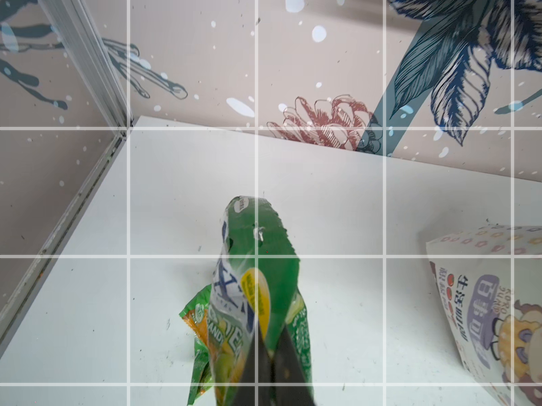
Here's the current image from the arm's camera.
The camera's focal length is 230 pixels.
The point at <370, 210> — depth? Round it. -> 18 inches
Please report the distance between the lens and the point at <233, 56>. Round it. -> 16 inches
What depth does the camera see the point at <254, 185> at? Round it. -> 18 inches
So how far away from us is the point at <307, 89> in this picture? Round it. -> 18 inches
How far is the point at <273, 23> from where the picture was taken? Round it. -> 14 inches
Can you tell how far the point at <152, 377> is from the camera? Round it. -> 11 inches
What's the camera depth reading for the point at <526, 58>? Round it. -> 15 inches
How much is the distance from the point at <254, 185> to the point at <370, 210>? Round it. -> 9 inches
